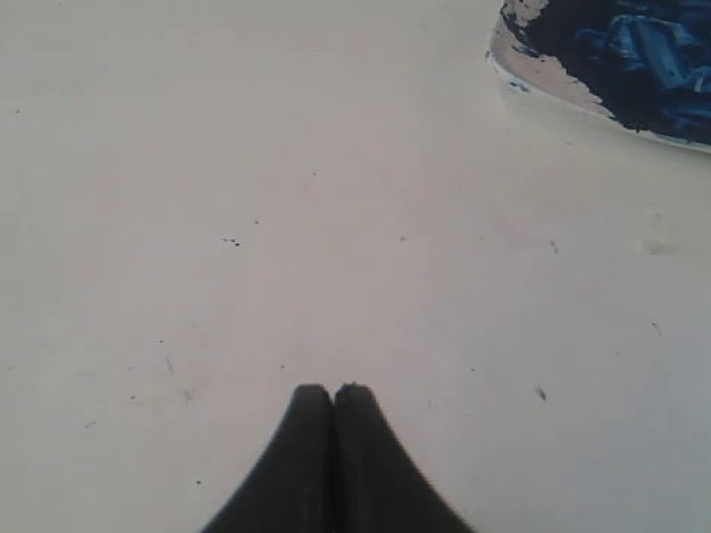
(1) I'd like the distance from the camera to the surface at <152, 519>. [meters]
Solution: 0.217 meters.
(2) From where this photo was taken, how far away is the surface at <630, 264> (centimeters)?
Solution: 29.3 centimeters.
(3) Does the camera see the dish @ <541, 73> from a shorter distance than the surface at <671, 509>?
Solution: No.
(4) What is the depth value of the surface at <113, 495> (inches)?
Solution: 8.8 inches.
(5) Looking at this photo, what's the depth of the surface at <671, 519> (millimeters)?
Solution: 218 millimeters.
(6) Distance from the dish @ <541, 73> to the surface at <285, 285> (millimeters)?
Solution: 198 millimeters.
